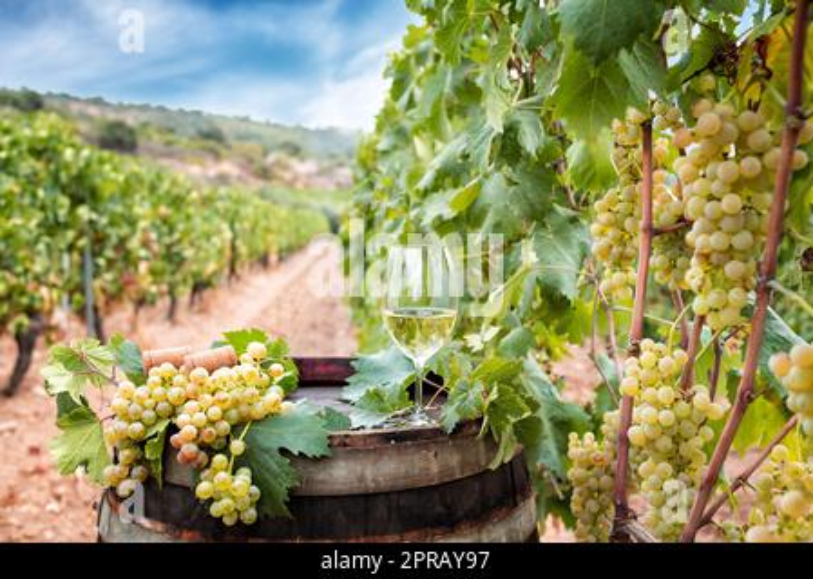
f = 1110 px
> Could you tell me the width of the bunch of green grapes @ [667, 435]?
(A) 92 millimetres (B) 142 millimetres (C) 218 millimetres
(A)
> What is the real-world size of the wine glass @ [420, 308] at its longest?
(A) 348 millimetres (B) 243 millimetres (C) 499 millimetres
(B)
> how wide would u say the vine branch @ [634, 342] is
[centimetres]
0.9 centimetres.
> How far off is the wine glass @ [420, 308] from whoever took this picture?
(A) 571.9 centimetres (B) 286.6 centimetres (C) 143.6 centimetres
(C)
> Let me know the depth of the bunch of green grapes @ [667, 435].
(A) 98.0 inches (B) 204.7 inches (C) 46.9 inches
(C)
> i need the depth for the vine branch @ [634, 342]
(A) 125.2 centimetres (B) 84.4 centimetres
(A)
